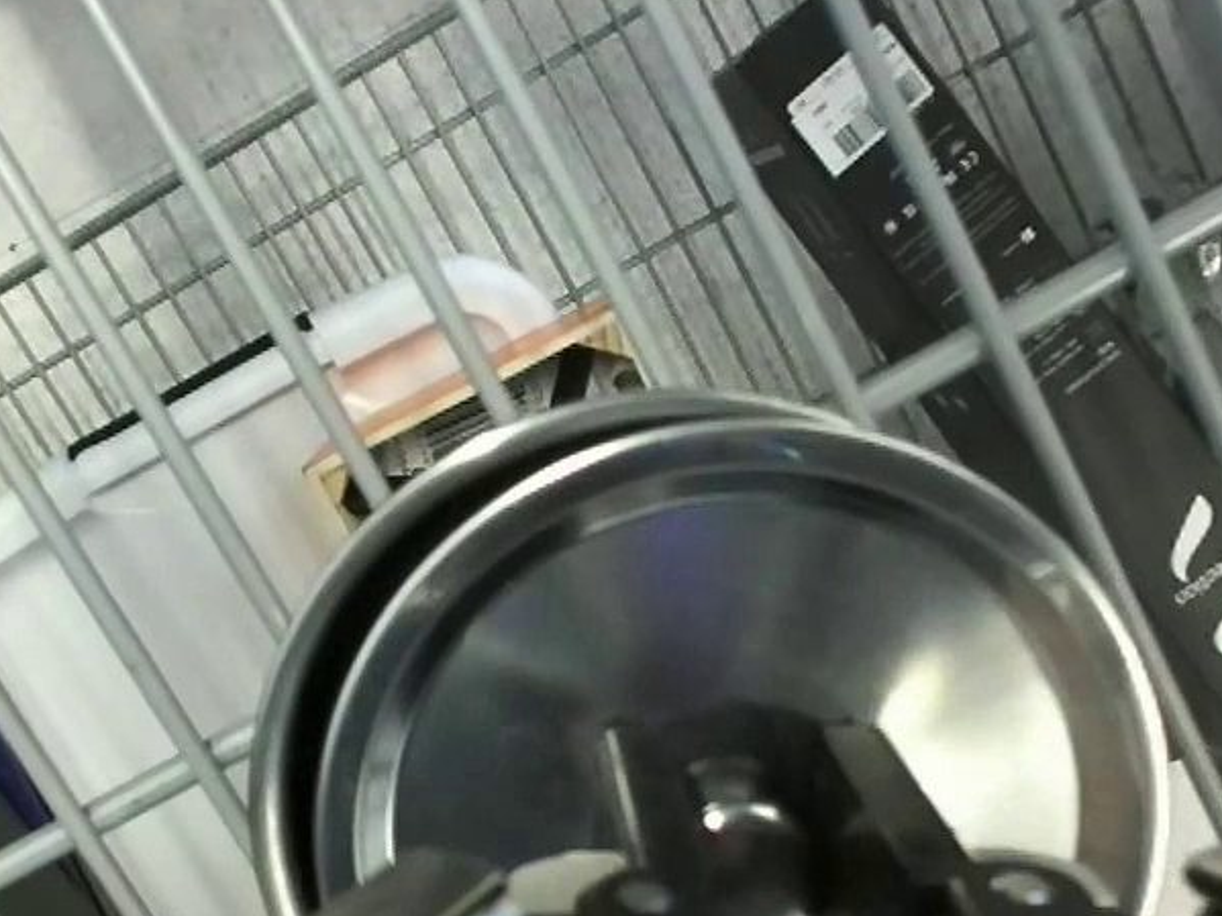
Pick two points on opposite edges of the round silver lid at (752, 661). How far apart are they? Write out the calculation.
True span ≈ 9.1 cm
Endpoints: (360, 653), (1143, 670)
Span in the image = √((1143 − 360)² + (670 − 653)²) = 783 px
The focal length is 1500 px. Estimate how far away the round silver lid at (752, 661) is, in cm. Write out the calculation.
Distance = focal length × true span ÷ span in the image = 1500 × 9.1 ÷ 783 = 17.4 cm
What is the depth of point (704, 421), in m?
0.174
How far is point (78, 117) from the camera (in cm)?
83.3
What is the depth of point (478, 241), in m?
0.794
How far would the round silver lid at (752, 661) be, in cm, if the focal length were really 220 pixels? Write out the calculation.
Distance = focal length × true span ÷ span in the image = 220 × 9.1 ÷ 783 = 2.6 cm
